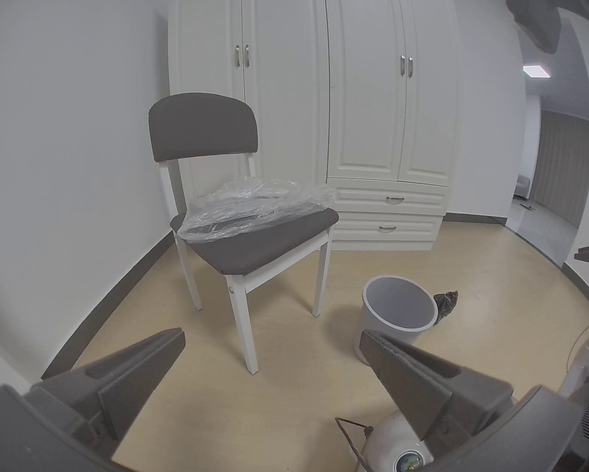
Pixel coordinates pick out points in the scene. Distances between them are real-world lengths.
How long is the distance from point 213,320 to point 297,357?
1.170 feet

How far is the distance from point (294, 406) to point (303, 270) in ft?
2.129

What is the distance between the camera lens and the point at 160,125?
41.3 cm

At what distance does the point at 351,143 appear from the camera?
0.901 meters

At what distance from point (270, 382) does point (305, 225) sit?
1.581 feet

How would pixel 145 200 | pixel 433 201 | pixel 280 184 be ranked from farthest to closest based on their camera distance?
pixel 433 201
pixel 145 200
pixel 280 184

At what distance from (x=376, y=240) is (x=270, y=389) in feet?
3.232

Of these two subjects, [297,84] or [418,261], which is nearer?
[297,84]

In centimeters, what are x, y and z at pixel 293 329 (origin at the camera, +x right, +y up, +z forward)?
(0.3, -34.9, 69.1)

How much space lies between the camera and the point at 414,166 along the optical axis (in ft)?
3.123

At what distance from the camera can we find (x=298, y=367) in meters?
0.557

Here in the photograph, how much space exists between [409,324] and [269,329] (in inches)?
19.59

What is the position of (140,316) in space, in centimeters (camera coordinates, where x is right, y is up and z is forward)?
(-65.8, -35.4, 65.0)

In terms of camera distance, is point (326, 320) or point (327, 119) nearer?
point (326, 320)

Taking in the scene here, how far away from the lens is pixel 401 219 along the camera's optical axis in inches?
43.09

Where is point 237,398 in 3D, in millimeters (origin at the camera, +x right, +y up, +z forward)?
(-153, -477, 446)

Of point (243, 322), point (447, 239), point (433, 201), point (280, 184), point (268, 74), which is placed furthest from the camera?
point (447, 239)

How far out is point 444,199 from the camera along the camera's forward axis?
40.50 inches

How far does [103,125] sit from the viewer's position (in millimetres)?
545

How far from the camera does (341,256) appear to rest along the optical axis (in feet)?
3.790

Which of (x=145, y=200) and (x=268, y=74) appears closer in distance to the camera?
(x=268, y=74)

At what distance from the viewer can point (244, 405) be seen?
1.411 feet

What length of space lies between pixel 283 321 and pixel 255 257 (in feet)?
1.580
